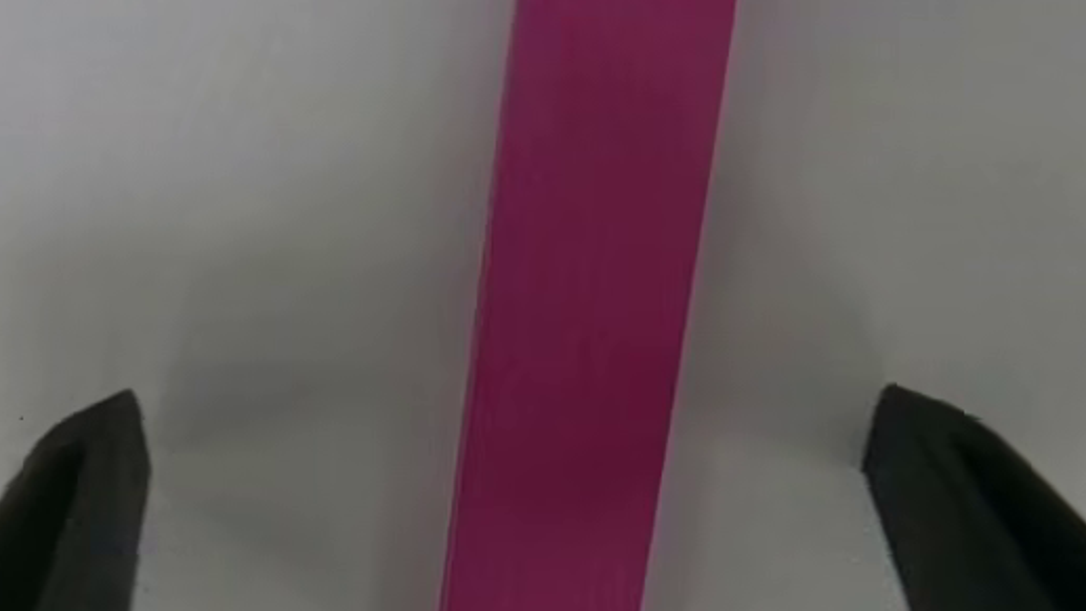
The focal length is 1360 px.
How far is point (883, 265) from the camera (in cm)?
12.5
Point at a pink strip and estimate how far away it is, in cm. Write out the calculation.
Pixel: (543, 528)
Opposite edges: (479, 310), (683, 335)
Apparent size = √((683 - 479)² + (335 - 310)²) = 206 px
Actual size ≈ 1.8 cm
Distance = focal length × actual size / apparent size = 1360 × 1.8 / 206 = 11.9 cm
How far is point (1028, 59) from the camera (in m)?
0.12
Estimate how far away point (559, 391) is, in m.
0.12
